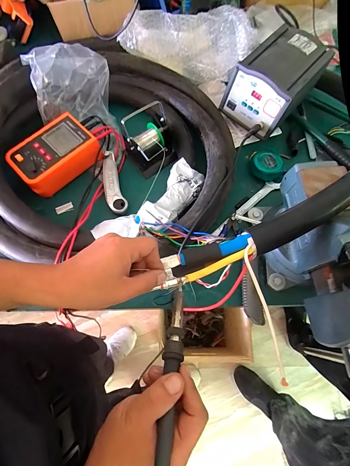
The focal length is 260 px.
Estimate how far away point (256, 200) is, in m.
0.53
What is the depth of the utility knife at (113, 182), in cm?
52.3
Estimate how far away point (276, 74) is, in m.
0.49
